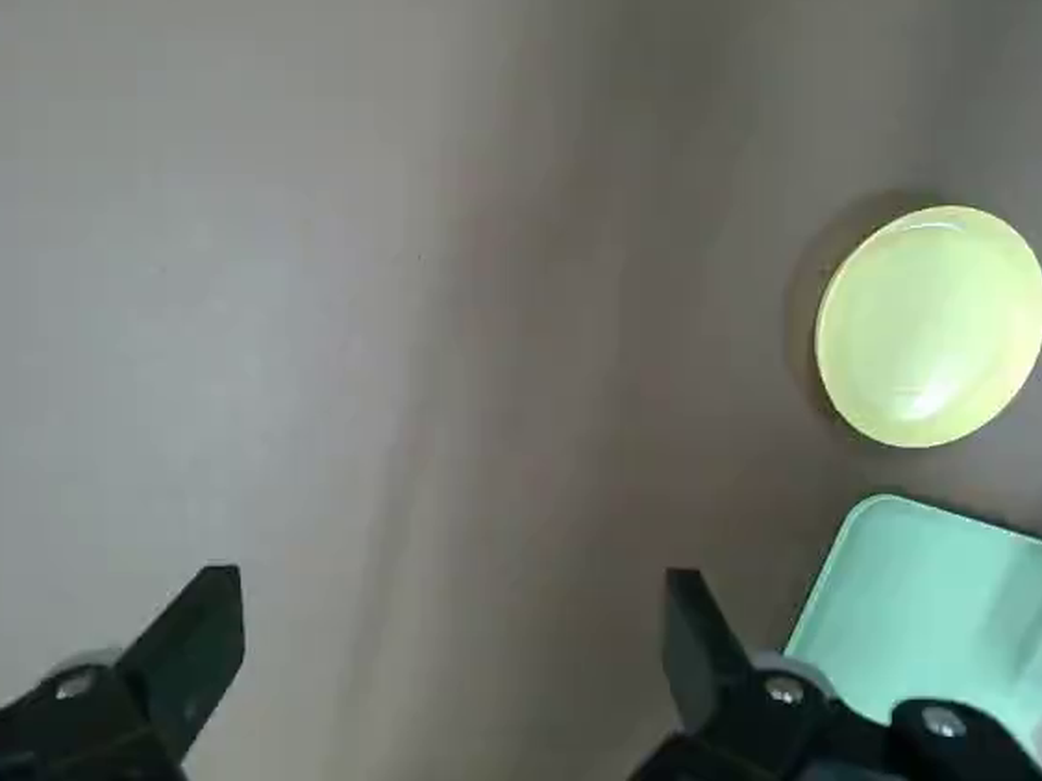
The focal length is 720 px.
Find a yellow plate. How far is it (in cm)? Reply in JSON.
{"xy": [933, 309], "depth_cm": 55.0}
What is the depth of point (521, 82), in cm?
48.7
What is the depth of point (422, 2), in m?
0.470
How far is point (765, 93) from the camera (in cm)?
50.7
